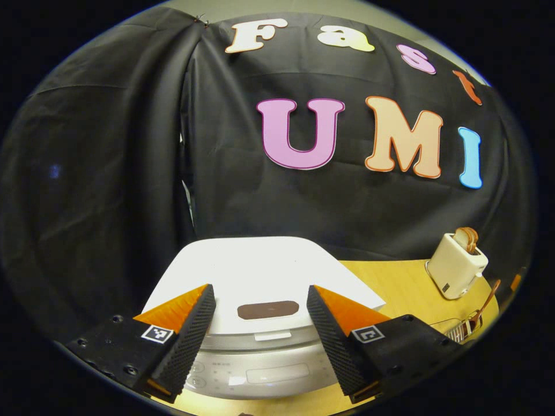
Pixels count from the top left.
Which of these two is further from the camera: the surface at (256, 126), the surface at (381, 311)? the surface at (256, 126)
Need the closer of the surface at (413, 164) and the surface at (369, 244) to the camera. the surface at (413, 164)
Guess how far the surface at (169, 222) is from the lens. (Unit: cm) 58.5 cm
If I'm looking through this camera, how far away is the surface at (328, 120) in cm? 52.1 cm
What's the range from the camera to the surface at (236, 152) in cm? 61.6 cm
